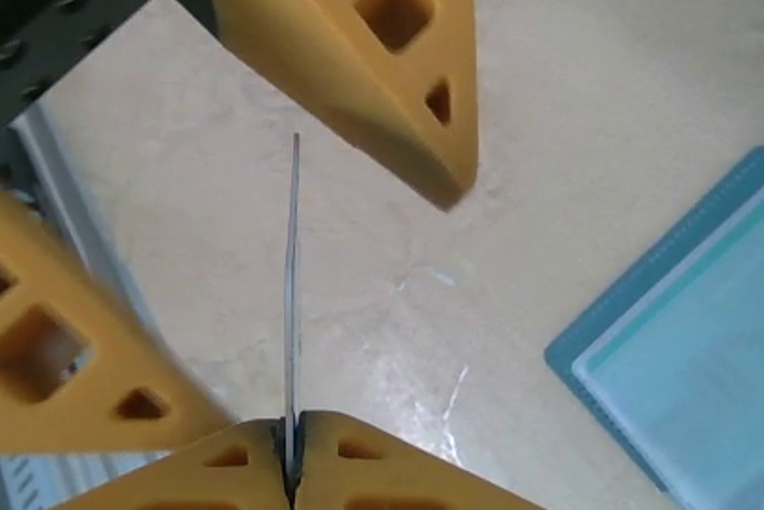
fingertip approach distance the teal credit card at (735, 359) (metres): 0.11
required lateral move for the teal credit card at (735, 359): right
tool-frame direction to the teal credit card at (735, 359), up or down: down
